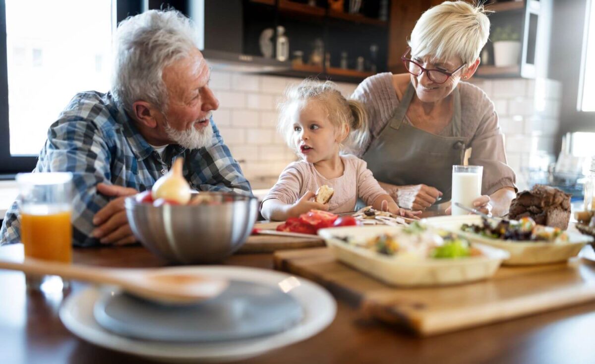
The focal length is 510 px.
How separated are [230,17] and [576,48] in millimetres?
2737

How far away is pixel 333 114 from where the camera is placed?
2.10 metres

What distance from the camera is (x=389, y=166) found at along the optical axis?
2387 millimetres

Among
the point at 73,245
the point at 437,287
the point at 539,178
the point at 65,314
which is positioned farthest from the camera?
the point at 539,178

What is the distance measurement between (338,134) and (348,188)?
0.23 metres

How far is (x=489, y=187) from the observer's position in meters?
2.17

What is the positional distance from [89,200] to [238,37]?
2.18 metres

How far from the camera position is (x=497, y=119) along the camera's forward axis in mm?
2279

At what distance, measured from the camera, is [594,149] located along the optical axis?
3859mm

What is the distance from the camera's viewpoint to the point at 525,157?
12.7 ft

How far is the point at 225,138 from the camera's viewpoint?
3.58 m

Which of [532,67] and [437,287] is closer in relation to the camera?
[437,287]

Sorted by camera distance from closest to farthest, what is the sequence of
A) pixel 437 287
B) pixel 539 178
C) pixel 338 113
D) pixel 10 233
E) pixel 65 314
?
pixel 65 314 < pixel 437 287 < pixel 10 233 < pixel 338 113 < pixel 539 178

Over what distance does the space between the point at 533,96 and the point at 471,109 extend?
6.20 feet

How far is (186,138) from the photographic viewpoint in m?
1.65

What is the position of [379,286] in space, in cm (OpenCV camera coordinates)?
(13, 17, 81)

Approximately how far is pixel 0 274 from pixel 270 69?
8.63ft

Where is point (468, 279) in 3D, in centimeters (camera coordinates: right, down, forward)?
(28, 16, 85)

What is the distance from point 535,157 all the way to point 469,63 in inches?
88.4

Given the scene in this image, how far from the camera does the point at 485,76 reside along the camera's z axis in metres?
3.83

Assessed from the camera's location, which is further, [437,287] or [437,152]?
[437,152]

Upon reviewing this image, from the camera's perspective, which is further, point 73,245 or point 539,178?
point 539,178

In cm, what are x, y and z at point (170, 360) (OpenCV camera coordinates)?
(-15, 21, 59)
